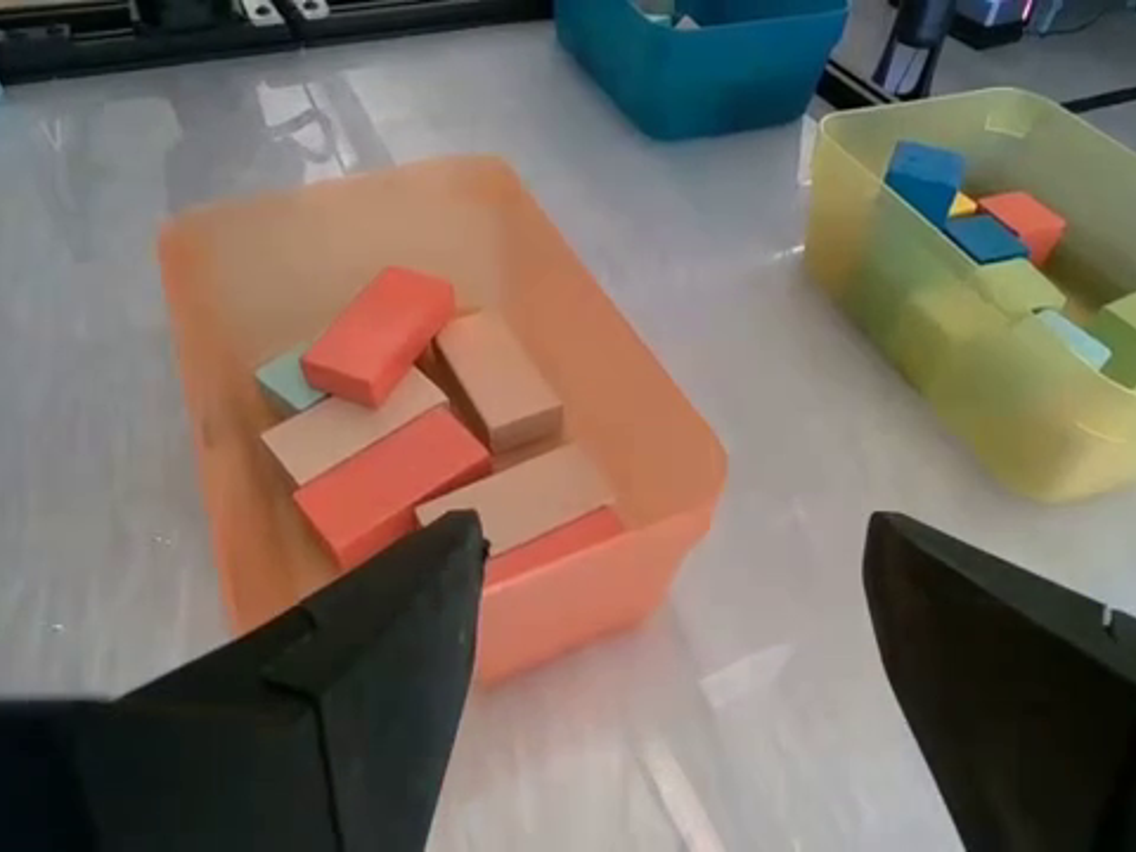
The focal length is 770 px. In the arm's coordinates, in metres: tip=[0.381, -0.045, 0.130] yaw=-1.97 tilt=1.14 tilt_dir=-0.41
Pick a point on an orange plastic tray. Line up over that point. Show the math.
Orange plastic tray: at (268, 256)
Where the gripper would land: (622, 845)
Offset right in the image ≈ -0.128 m
Offset up in the image ≈ 0.178 m
Image right, in the arm's axes = (cos(yaw), sin(yaw)) = (cos(-1.97), sin(-1.97)) = (-0.389, -0.921)
Image up, in the arm's axes = (-sin(yaw), cos(yaw)) = (0.921, -0.389)
Move = offset right × image right + offset up × image up = -0.128 × (-0.389, -0.921) + 0.178 × (0.921, -0.389) = (0.214, 0.049) m
New position = tip + move = (0.381, -0.045) + (0.214, 0.049) = (0.595, 0.004) m
Length of the move = √(0.214² + 0.049²) = 0.220 m
Lined up before the move (within 0.02 m)? 0.220 ≥ 0.02, so no
